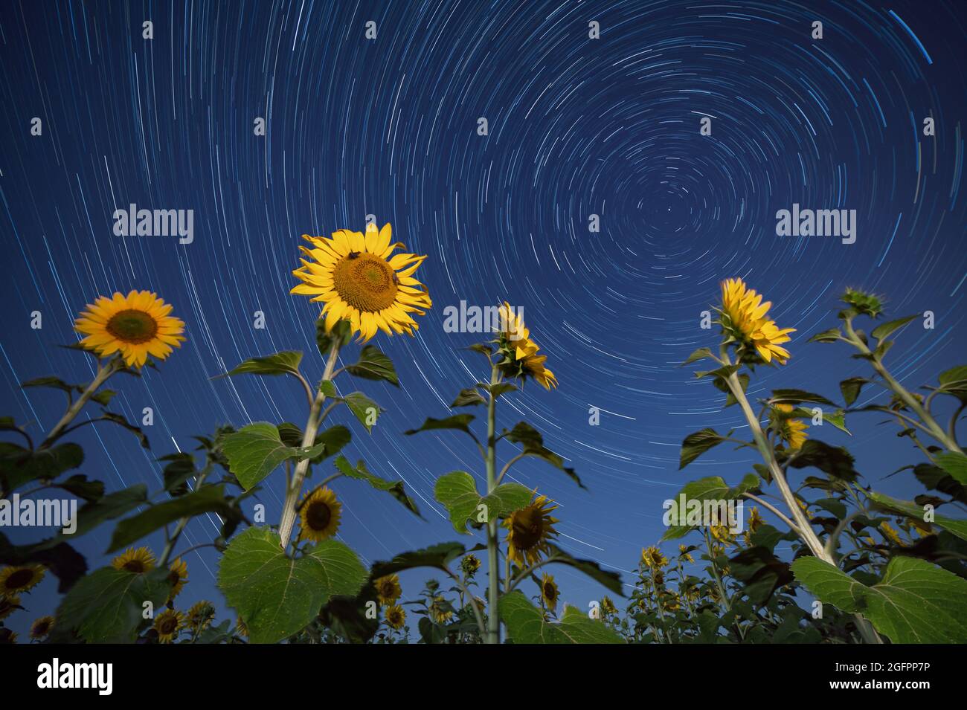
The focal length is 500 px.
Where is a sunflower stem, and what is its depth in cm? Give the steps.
Location: (787, 491)
Endpoints: (721, 352), (869, 641)
Size in the image = √((869 − 721)² + (641 − 352)²) = 325 px
True size ≈ 50.1 cm
Distance = focal length × true size / size in the image = 500 × 50.1 / 325 = 77.1 cm
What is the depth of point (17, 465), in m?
0.750
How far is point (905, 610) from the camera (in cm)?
60.0
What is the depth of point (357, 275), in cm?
89.2
